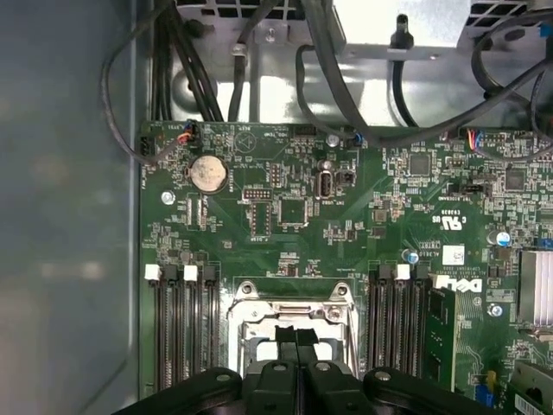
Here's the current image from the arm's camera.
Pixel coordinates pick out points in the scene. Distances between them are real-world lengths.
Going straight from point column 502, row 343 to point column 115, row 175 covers 24.4 cm.
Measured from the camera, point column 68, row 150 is 13.2 cm away.
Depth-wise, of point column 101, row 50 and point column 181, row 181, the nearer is point column 101, row 50.
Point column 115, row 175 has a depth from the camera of 17.3 cm.
